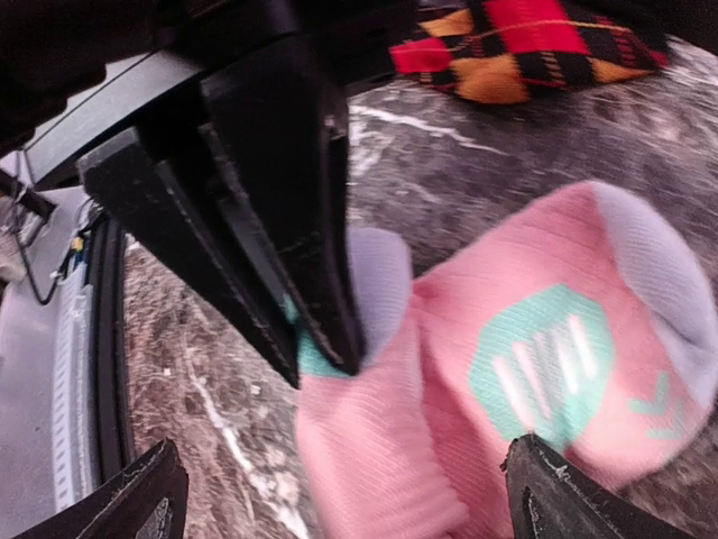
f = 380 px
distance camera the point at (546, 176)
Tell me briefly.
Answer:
Around 133 millimeters.
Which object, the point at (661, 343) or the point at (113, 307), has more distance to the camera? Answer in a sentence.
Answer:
It would be the point at (113, 307).
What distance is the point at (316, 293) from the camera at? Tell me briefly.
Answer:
Roughly 80 millimeters from the viewpoint.
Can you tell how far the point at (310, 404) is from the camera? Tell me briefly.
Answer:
Looks like 93 millimeters.
